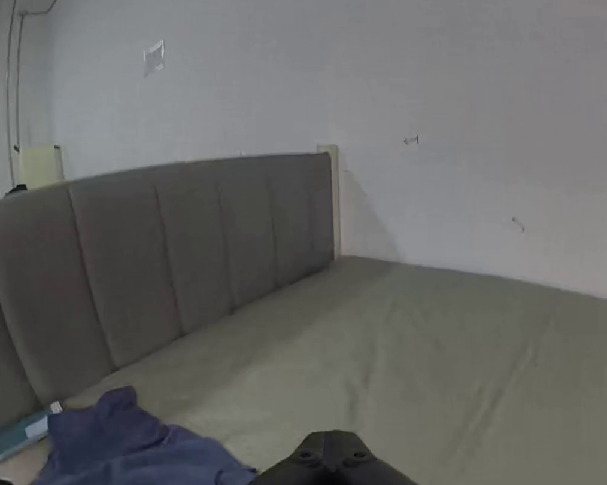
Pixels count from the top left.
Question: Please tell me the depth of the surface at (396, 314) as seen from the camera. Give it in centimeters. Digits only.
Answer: 69.3

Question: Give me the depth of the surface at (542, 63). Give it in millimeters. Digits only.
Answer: 680

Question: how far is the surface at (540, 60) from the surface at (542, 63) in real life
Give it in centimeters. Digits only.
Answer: 1.0

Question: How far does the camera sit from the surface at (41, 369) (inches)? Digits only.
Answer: 16.9

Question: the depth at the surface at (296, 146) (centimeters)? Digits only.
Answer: 121.8

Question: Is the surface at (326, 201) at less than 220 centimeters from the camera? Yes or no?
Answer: Yes.

